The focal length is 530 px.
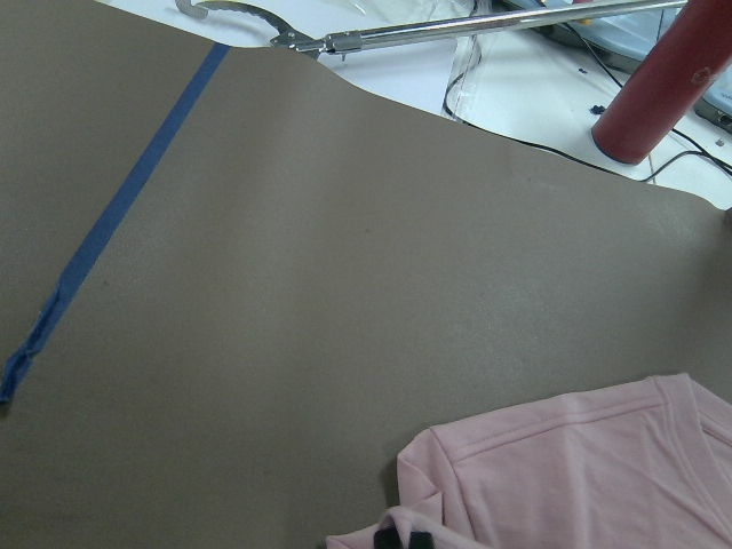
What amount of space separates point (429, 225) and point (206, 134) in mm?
137

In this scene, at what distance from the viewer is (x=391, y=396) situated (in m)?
0.242

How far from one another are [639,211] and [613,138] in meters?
0.236

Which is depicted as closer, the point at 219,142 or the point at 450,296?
the point at 450,296

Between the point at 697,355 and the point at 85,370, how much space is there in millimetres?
313

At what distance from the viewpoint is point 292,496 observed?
0.208 metres

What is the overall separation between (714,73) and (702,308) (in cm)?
28.0

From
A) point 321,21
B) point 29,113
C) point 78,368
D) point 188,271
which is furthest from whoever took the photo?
point 321,21

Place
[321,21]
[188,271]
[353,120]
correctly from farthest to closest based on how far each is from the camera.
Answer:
[321,21] > [353,120] > [188,271]

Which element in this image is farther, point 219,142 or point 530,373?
point 219,142

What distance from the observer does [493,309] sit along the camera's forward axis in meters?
0.283

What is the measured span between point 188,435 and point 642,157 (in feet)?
1.782

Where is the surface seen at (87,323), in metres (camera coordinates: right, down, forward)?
(-0.119, 0.019, 0.227)

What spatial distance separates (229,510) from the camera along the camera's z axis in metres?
0.200

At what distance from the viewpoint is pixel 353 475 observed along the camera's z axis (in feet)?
0.717

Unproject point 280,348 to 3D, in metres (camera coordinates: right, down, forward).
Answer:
(-0.039, 0.032, 0.242)

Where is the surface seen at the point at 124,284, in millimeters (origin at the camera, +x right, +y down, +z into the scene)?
(-109, 3, 240)

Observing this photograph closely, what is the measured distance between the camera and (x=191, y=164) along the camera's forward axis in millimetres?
288

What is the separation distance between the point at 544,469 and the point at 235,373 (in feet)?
0.473

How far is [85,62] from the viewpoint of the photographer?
310 mm

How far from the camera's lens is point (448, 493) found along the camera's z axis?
8.70 inches

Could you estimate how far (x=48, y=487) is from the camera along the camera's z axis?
190mm

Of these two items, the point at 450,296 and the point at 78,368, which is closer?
the point at 78,368
